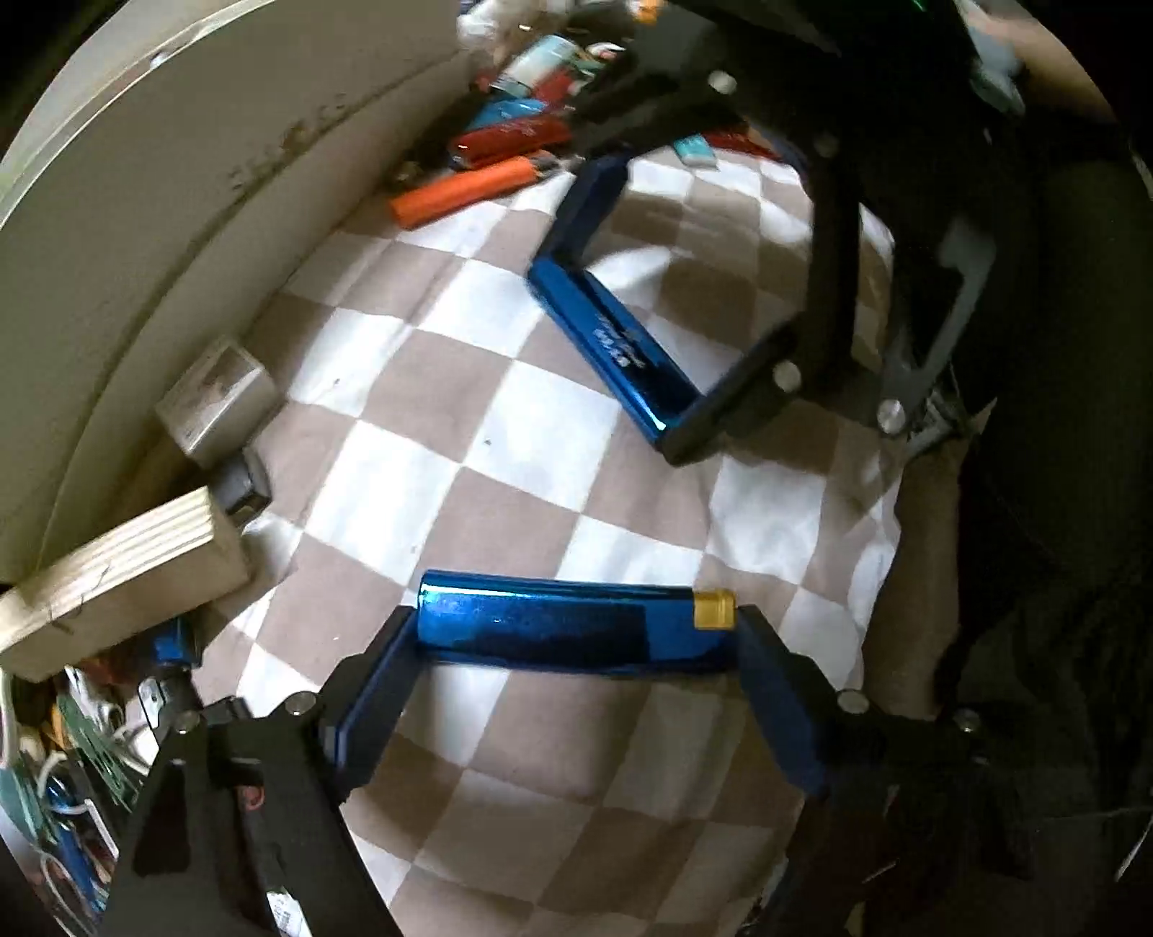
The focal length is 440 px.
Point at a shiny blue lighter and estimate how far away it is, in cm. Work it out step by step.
Location: (470, 619)
Edges: (573, 671), (580, 582)
Apparent size = sqrt((580 - 573)^2 + (671 - 582)^2) = 89 px
True size: about 2.5 cm
Distance = focal length * true size / apparent size = 440 * 2.5 / 89 = 12.4 cm
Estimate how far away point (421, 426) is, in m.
0.14
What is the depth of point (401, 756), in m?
0.11
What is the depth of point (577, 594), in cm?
11.8
